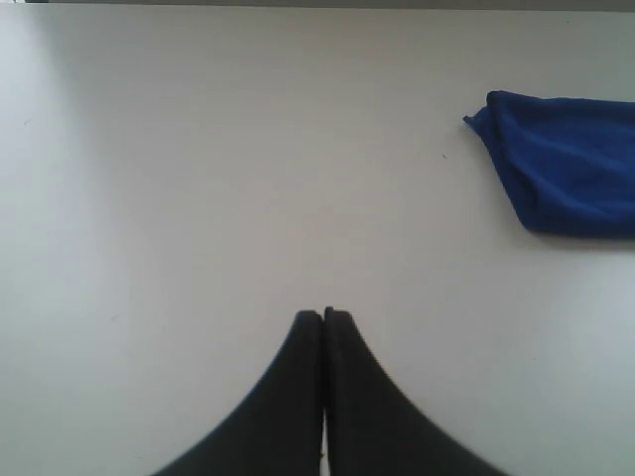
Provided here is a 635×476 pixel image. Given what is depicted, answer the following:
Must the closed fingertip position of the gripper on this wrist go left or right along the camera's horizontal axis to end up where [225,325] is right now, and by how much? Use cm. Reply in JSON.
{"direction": "left", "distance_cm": 5.1}

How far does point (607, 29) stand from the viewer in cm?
62.7

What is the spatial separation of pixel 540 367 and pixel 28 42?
59.7cm

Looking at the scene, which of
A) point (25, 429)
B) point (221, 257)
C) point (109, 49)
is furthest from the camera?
point (109, 49)

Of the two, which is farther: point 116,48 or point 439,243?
point 116,48

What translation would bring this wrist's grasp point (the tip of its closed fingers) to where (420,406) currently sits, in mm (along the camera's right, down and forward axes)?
(49, 60, 117)

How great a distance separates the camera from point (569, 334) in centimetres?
27.4

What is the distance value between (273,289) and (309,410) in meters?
0.216

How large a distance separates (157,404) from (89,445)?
31mm

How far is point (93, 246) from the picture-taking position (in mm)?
311

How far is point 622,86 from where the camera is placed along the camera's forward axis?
1.650ft

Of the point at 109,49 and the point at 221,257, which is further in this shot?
the point at 109,49

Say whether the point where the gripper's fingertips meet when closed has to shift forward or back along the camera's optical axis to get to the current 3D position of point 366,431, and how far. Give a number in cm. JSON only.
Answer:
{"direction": "back", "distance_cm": 5.1}

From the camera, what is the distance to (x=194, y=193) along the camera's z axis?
0.356 metres

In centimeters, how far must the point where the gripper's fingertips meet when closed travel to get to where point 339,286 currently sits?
17.4

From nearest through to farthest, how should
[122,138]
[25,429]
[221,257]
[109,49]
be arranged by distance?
[25,429] → [221,257] → [122,138] → [109,49]

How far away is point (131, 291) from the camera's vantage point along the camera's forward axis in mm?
284

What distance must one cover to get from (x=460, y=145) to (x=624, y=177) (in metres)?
0.123

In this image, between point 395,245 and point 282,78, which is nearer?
point 395,245

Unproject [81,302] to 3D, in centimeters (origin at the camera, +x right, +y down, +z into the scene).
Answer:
(-13.1, 4.9, 27.6)

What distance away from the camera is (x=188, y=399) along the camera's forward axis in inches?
9.22

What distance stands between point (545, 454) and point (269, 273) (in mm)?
169

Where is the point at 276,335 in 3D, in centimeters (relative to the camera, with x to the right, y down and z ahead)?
(-2.1, 6.5, 26.5)

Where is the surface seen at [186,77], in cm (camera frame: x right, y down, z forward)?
(-13.3, -14.2, 50.1)

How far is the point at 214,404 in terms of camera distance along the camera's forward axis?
0.233 metres

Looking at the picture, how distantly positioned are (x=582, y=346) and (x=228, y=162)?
0.272 metres

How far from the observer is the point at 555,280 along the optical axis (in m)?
0.305
